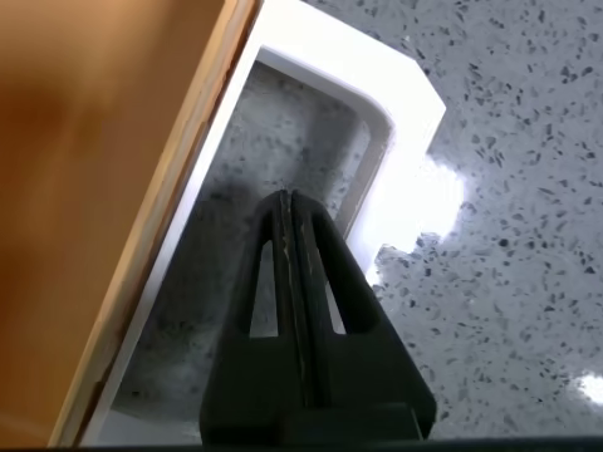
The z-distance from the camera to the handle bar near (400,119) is 14.4 centimeters.
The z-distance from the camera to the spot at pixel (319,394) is 8.1 centimeters.
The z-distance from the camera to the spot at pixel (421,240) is 15.9 centimeters.
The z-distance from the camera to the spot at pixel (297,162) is 14.6 centimeters.
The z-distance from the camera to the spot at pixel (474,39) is 15.0 centimeters.
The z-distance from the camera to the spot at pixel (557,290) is 17.2 centimeters.
